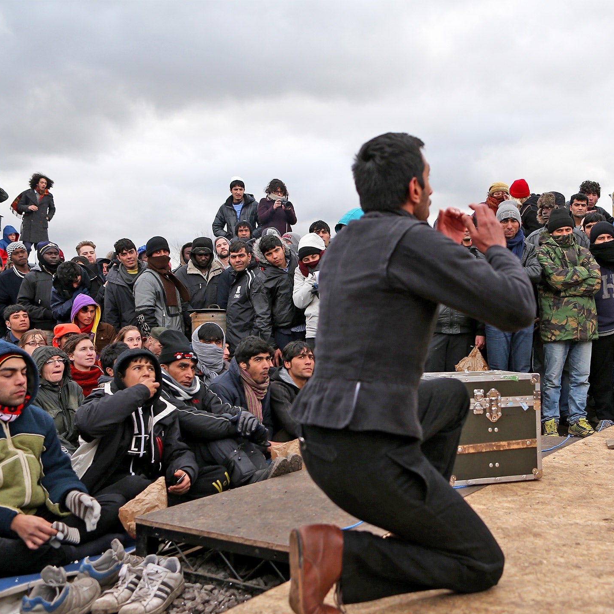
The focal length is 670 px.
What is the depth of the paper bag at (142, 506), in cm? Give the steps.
Endpoints: (122, 526), (166, 489)
Actual span ≈ 32.6 cm
Span in pixels = √((166 - 122)² + (526 - 489)²) = 57 px
Distance from the camera = focal length · actual span / span in pixels = 670 · 32.6 / 57 = 383.2 cm
